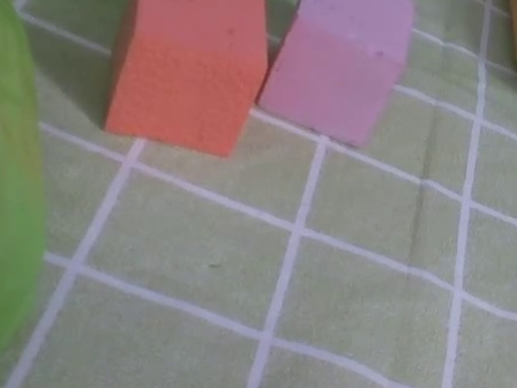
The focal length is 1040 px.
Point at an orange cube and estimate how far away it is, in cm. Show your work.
Position in the image: (190, 54)
Edge pixels: (115, 41), (264, 75)
Apparent size = √((264 − 115)² + (75 − 41)²) = 153 px
Real size ≈ 4.0 cm
Distance from the camera = focal length × real size / apparent size = 1040 × 4.0 / 153 = 27.2 cm
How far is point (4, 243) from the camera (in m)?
0.200
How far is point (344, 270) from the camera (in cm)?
27.8
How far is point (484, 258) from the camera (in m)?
0.302
